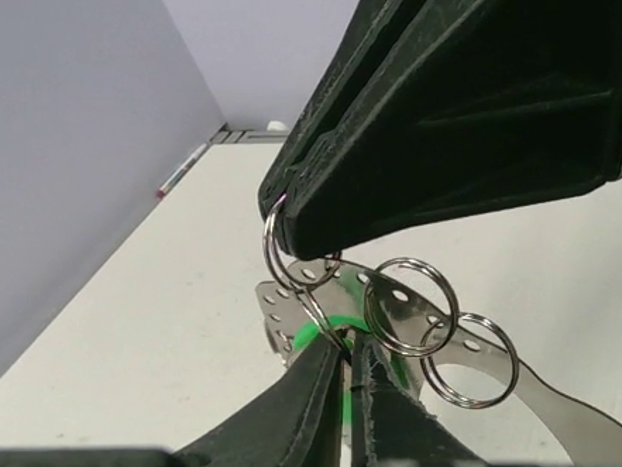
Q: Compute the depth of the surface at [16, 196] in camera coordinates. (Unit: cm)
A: Estimated at 77.9 centimetres.
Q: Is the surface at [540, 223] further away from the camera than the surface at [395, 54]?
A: Yep.
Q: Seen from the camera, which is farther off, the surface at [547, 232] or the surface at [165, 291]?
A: The surface at [165, 291] is further away.
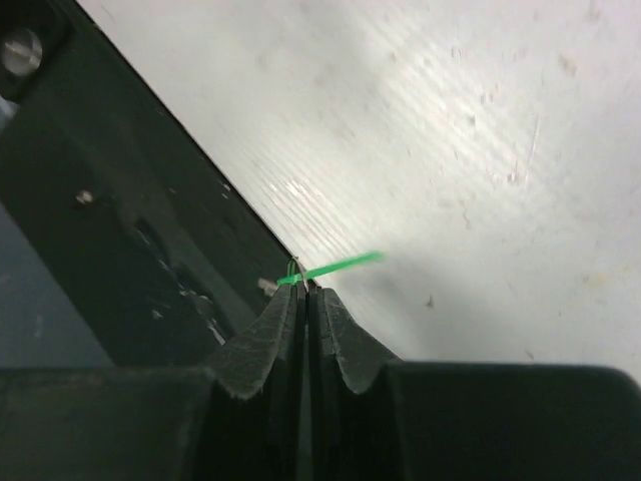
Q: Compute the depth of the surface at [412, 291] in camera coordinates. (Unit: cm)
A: Estimated at 21.6 centimetres.
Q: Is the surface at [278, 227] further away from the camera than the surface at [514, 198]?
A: Yep.
